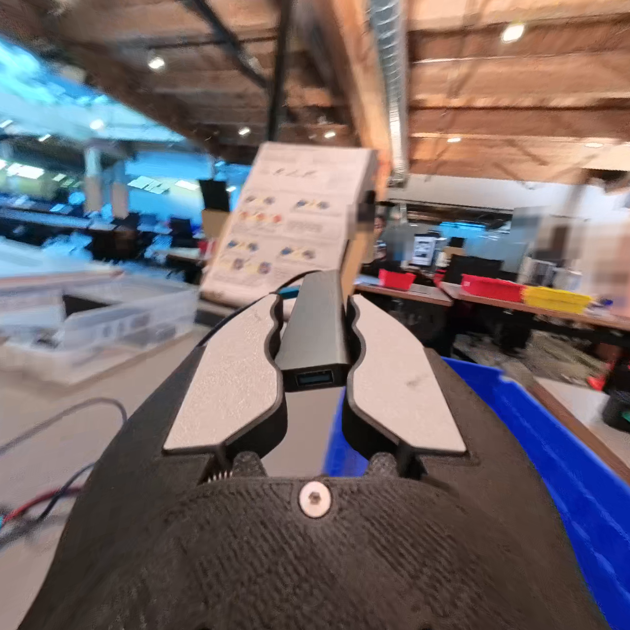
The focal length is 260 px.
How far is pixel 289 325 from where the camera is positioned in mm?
117

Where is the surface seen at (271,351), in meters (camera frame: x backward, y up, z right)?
(-0.097, -0.014, -0.016)

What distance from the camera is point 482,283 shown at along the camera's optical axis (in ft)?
5.283

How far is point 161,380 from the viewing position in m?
0.413

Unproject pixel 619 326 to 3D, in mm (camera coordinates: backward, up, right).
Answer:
(-1340, -61, 1543)

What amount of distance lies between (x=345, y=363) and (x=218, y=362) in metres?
0.042

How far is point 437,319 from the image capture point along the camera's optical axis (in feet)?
5.970

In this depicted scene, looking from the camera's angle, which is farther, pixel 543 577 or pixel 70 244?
pixel 70 244

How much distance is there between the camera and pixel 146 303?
1.504 feet

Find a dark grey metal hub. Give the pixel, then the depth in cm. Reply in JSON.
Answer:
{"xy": [315, 327], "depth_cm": 11.1}

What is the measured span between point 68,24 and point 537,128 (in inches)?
279.70

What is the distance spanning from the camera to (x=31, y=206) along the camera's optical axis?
139.15 inches

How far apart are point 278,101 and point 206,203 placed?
1.404 meters

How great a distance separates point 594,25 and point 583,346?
3777mm

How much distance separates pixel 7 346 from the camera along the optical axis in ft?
1.163

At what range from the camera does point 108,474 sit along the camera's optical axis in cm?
5.7

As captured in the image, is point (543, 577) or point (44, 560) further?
point (44, 560)

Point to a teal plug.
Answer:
[288,291]

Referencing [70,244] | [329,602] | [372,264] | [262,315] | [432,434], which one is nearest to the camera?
[329,602]
